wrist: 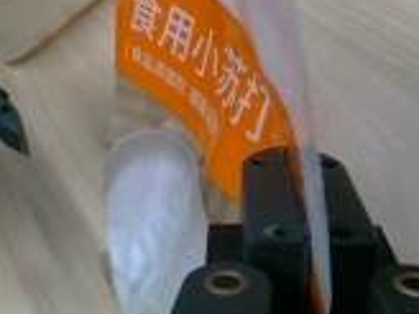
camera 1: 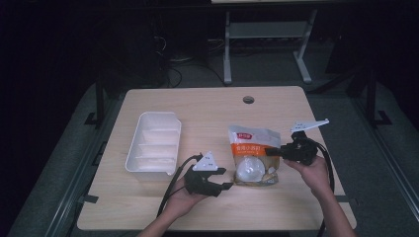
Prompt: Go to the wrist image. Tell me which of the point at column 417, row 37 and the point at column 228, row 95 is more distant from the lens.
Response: the point at column 417, row 37

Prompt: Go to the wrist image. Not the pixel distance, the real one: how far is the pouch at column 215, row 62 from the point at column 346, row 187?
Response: about 0.054 m

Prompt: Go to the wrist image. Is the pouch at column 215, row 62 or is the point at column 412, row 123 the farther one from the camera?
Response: the point at column 412, row 123

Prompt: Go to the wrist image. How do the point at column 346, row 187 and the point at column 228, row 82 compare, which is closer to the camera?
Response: the point at column 346, row 187

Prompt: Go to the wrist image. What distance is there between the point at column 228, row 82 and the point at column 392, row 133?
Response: about 0.117 m

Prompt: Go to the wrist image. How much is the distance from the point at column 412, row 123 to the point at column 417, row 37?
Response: about 0.049 m

